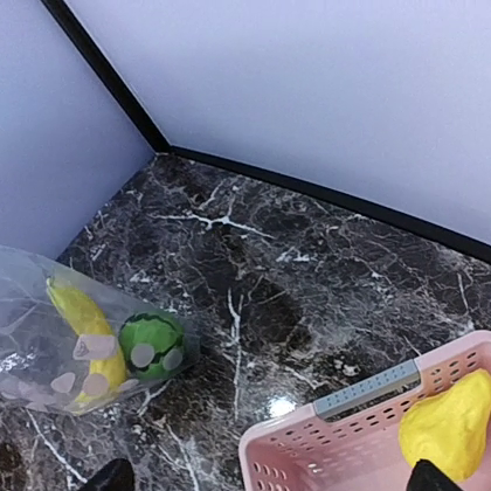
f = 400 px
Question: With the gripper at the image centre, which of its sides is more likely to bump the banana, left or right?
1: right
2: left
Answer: 2

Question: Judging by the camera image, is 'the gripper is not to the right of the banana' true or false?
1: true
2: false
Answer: 2

